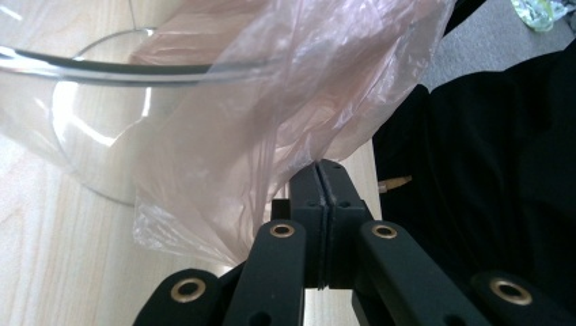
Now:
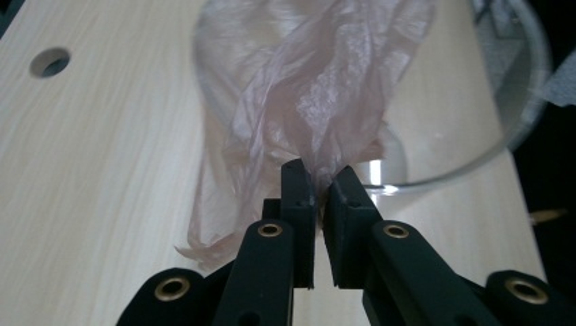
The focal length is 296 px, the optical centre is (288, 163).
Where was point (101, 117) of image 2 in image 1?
out of view
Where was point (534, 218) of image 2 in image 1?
[385, 185]
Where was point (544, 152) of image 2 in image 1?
[398, 124]
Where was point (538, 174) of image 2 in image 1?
[392, 144]
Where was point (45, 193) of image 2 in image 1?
out of view
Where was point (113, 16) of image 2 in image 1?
out of view
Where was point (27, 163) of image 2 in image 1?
out of view
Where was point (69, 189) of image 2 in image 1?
out of view
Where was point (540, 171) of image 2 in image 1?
[393, 142]
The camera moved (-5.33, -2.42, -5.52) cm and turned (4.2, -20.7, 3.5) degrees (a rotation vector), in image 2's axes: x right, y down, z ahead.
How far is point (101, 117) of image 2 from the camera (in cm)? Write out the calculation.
Same point in image 1: out of view, so can't triangulate
Depth by eye ≈ 32.5 cm
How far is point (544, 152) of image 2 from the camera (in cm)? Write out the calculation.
Same point in image 1: (398, 124)
Lens distortion: small
Corrected for the turn = (398, 124) rotated by (-4.2, 20.7, -3.5) degrees = (541, 128)
Shift in y = 128 - 152 = -24 px
Pixels from centre = 128 - 163 = -35 px
Depth = (focal length * move down - pixels from centre * move ahead) / shift = (296 * (-2.42) - (-35) * (-5.52)) / (-24) = (-716.32 - 193.2) / (-24) = -909.52 / (-24) = 37.9 cm
